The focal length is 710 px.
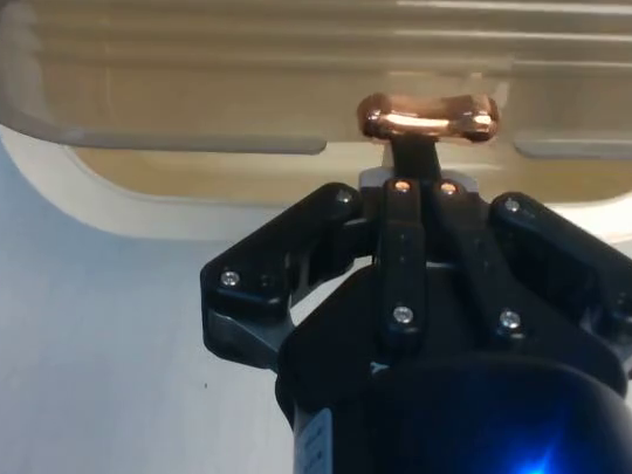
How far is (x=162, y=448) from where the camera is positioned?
50.6 centimetres

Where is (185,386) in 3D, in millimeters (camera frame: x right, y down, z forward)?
(-93, 106, 500)

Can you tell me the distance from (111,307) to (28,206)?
3.42 inches

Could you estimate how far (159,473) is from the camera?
508 millimetres

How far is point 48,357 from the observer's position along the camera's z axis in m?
0.492

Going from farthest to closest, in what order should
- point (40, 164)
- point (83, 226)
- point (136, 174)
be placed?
point (83, 226) > point (136, 174) > point (40, 164)

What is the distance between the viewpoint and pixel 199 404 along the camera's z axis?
50.3 centimetres

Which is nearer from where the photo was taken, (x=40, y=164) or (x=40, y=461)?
(x=40, y=164)

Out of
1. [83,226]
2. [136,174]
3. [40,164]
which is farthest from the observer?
[83,226]

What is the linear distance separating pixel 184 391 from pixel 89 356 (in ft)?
0.230

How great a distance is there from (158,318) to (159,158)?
0.113 metres

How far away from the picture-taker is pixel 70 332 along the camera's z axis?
0.491m

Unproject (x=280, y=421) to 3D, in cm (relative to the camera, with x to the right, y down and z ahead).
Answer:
(-2.6, 13.3, 50.7)

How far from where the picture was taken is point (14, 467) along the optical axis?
1.647 feet

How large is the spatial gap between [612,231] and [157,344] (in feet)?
0.996

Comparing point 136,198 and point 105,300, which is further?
point 105,300

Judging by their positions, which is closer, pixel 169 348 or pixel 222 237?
pixel 222 237

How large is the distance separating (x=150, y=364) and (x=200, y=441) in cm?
6.7

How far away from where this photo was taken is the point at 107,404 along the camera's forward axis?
1.638ft

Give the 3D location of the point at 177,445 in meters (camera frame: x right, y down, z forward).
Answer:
(-0.100, 0.150, 0.506)

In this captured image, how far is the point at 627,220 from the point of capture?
0.349m

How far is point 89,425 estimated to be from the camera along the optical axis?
0.501m

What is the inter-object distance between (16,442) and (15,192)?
0.178m
